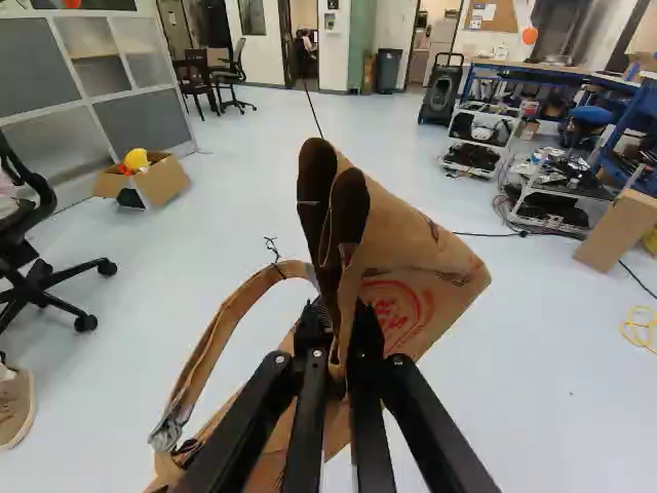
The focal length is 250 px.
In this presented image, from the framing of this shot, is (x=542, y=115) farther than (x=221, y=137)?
Yes

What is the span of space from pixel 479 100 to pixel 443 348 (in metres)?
4.215

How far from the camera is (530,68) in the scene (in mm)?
3295

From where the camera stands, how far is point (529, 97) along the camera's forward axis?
12.404 ft

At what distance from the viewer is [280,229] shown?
5.764ft

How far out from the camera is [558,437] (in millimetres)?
834

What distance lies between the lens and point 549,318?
48.33 inches

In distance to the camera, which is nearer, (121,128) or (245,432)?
(245,432)

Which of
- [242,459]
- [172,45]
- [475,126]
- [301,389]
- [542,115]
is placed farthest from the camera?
[172,45]

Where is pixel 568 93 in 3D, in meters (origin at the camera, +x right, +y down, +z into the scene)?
(3.537, -2.497, 3.644)

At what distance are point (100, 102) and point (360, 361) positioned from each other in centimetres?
274.7

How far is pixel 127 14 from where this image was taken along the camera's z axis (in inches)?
68.14

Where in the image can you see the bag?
(411, 263)

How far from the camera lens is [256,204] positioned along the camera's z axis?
2010mm

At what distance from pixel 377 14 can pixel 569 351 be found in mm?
7627

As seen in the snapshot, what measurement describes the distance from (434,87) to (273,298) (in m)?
4.161

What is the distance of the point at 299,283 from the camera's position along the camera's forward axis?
1.369 metres

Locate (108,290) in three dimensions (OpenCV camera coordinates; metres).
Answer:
(-1.234, 0.181, 1.304)
